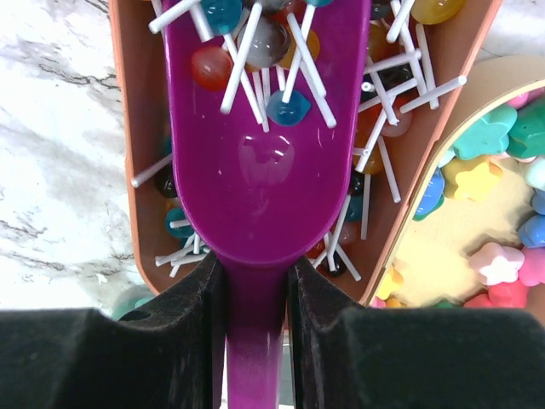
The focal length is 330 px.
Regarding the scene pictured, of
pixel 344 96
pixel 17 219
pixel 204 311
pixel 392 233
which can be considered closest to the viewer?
pixel 204 311

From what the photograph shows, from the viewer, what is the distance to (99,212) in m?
0.183

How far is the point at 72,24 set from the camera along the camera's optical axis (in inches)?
5.17

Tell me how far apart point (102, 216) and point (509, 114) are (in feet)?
0.632

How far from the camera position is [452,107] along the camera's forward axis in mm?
99

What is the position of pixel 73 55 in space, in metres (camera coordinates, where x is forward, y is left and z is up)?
(0.138, 0.084, 0.063)

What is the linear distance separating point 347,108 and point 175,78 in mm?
53

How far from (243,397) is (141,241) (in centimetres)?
7.7

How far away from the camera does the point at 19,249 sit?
0.664ft

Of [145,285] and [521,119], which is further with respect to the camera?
[145,285]

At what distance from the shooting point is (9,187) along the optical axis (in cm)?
17.7

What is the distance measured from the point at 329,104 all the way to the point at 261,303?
7.3cm

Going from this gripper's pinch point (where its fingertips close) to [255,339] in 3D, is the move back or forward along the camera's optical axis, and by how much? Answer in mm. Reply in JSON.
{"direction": "back", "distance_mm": 23}

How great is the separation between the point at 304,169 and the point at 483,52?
0.274 ft

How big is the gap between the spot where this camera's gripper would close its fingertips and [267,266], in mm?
37

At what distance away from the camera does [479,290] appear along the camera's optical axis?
19.2 centimetres

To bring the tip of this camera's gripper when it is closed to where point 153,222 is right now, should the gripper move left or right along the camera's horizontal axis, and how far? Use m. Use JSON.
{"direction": "left", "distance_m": 0.046}

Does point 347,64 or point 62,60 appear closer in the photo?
point 347,64

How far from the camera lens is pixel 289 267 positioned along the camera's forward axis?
112mm

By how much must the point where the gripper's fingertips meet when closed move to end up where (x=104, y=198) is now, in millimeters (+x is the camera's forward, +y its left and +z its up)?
(28, 86, 24)

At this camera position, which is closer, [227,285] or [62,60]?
[227,285]

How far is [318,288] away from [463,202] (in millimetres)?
107

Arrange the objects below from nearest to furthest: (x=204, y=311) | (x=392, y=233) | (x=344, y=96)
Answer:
1. (x=204, y=311)
2. (x=344, y=96)
3. (x=392, y=233)

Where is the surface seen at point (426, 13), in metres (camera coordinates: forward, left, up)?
(0.098, -0.045, 0.057)

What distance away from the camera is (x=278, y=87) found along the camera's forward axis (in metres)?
0.114

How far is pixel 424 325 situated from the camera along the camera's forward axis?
1.28 inches

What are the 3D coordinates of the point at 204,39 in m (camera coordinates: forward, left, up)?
(0.097, 0.021, 0.049)
